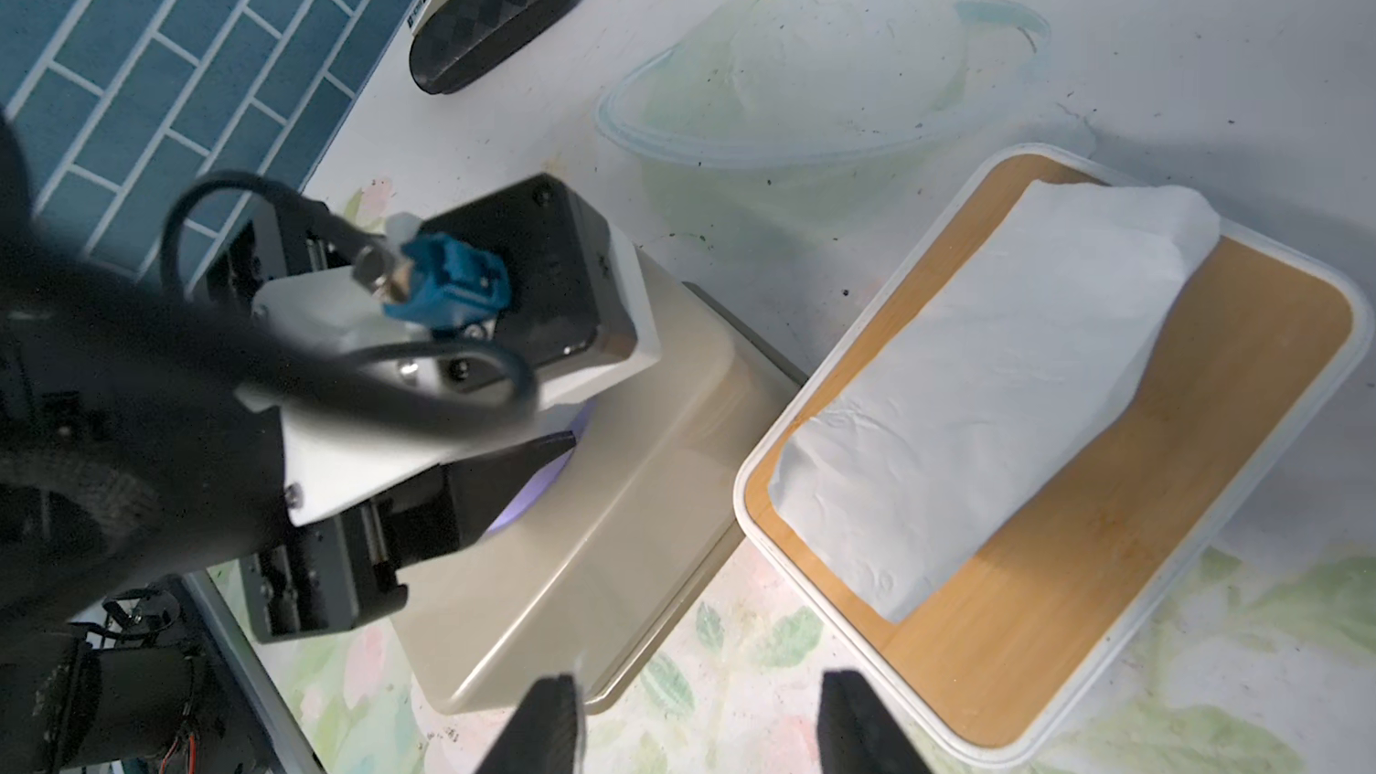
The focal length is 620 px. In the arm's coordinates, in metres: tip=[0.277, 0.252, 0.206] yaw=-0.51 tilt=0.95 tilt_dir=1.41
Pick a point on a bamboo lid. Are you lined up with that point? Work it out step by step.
Bamboo lid: pixel (1124, 537)
Where the gripper would land if lowered vertically: (881, 656)
Offset right in the picture ~ 0.084 m
Offset up in the picture ~ 0.033 m
Picture right, in the arm's axes = (cos(yaw), sin(yaw)) = (cos(-0.51), sin(-0.51)) = (0.873, -0.488)
Picture up, in the arm's axes = (-sin(yaw), cos(yaw)) = (0.488, 0.873)
Move = offset right * picture right + offset up * picture up = 0.084 * (0.873, -0.488) + 0.033 * (0.488, 0.873) = (0.089, -0.012) m
New position = tip + move = (0.277, 0.252) + (0.089, -0.012) = (0.366, 0.240) m
Distance to move = sqrt(0.089**2 + (-0.012)**2) = 0.090 m
Lined up (within 0.02 m)? 0.090 >= 0.02, so no
